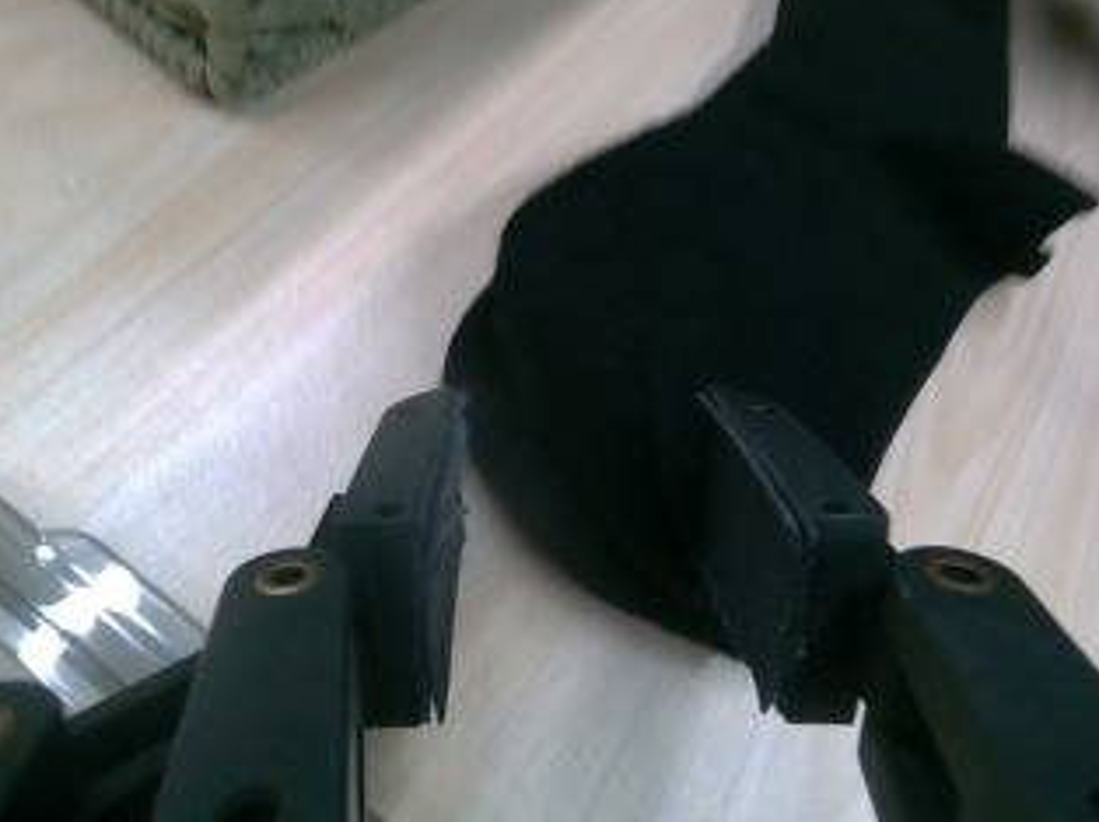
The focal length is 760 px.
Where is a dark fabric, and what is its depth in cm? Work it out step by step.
Position in the image: (768, 253)
Edges: (629, 144), (915, 391)
Size in the image = sqrt((915 - 629)^2 + (391 - 144)^2) = 378 px
Physical size: about 8.4 cm
Distance = focal length * physical size / size in the image = 760 * 8.4 / 378 = 16.9 cm
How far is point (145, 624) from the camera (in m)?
0.100
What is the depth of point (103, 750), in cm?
6.1
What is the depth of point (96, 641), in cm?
9.8
